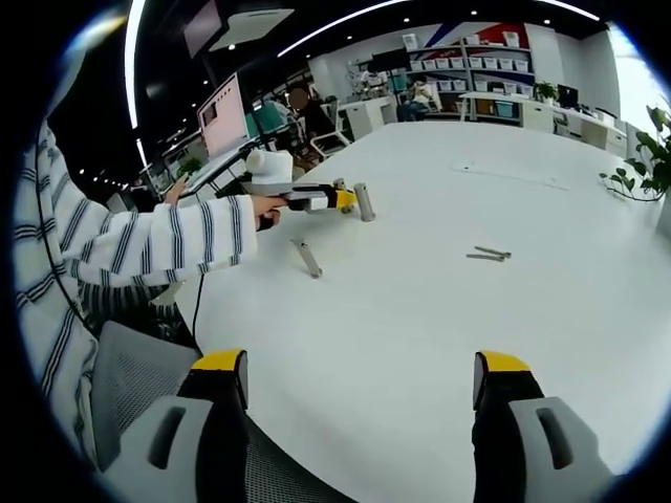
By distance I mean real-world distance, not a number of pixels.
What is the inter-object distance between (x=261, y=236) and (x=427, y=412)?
434 mm

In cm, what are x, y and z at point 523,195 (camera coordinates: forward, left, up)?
(31.0, -32.5, 11.4)

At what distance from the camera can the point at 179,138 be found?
3492 millimetres

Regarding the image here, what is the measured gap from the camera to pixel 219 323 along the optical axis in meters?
0.294

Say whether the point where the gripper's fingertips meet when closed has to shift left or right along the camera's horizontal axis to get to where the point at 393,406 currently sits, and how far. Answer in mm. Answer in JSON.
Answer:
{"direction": "right", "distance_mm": 35}

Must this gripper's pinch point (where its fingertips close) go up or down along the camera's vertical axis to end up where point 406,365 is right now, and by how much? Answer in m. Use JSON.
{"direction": "down", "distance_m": 0.040}

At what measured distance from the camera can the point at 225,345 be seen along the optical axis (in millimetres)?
259

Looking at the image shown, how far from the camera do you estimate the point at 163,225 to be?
207 mm

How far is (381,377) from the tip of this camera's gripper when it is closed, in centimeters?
8.2

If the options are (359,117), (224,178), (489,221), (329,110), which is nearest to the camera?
(489,221)

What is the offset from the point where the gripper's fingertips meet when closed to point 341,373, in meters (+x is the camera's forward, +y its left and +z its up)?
(0.072, 0.012, -0.054)

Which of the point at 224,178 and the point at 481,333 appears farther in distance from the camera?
the point at 224,178

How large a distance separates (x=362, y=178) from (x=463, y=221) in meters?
0.290

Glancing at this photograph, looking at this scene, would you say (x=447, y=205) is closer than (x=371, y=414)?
No

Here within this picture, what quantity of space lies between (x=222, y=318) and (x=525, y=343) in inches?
15.72

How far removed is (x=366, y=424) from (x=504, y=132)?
37.66 inches

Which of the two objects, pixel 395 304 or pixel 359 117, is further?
pixel 359 117

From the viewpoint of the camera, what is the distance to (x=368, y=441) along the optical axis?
0.140m

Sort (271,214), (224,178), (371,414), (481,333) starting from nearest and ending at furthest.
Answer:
(371,414) → (481,333) → (271,214) → (224,178)

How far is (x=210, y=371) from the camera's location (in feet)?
0.249

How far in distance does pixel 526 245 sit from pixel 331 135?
2281mm

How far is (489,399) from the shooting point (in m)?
0.063

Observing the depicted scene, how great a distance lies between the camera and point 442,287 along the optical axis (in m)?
0.237

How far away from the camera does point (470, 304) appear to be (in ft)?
0.688

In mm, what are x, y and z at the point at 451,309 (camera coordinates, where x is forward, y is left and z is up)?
(213, -107, -56)

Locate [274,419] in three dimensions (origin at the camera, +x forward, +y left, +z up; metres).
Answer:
(0.171, 0.076, -0.166)

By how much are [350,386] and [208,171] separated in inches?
24.35
